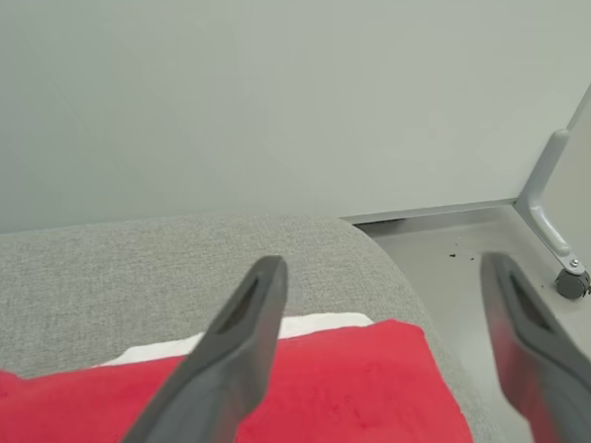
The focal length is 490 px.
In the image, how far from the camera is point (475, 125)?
0.774m

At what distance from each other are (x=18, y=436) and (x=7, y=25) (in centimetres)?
46.2

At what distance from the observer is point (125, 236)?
34.9cm

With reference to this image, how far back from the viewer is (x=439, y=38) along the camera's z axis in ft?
2.124

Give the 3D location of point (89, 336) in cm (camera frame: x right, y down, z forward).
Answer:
(-10.9, 6.2, 27.8)

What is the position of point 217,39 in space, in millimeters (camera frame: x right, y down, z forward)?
(-86, -205, 572)

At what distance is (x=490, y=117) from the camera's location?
77.2 centimetres

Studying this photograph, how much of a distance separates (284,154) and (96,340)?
47.0 centimetres

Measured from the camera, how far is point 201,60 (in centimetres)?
58.4

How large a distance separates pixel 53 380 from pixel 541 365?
174 millimetres

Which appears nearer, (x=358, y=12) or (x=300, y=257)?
(x=300, y=257)

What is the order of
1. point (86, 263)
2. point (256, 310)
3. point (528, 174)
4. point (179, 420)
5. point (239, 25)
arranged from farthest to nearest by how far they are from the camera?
point (528, 174), point (239, 25), point (86, 263), point (256, 310), point (179, 420)

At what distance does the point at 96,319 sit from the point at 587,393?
0.886 feet

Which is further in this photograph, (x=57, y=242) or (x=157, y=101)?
(x=157, y=101)

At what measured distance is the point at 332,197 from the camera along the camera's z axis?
79.5cm

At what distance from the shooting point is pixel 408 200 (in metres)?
0.855

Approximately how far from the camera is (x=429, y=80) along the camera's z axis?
0.688 meters
